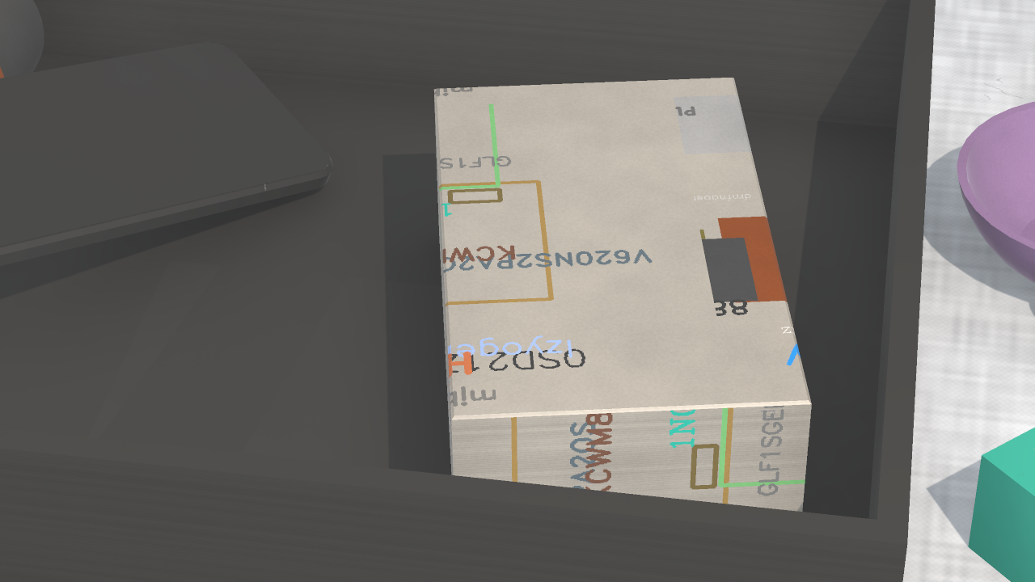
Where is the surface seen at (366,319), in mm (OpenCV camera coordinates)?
(-49, 9, 769)

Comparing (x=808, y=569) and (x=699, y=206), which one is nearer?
(x=808, y=569)

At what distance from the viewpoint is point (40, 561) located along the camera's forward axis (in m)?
0.635

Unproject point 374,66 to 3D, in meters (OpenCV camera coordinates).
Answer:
(-0.052, -0.082, 0.875)

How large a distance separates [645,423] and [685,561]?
0.189ft

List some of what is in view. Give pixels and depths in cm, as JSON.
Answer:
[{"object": "box", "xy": [615, 294], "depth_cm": 68.1}]

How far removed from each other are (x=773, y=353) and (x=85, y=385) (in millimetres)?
222

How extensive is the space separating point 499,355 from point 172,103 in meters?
0.205

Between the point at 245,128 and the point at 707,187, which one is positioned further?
the point at 245,128

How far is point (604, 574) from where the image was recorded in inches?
23.78

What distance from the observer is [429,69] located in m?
0.872

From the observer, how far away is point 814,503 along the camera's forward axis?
2.291 ft

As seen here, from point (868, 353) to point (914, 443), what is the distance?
0.041 metres

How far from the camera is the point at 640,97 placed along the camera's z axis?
76.3cm

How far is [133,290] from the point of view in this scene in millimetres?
782

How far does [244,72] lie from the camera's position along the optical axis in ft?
2.755

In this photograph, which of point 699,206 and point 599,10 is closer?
point 699,206

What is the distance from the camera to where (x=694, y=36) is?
845mm
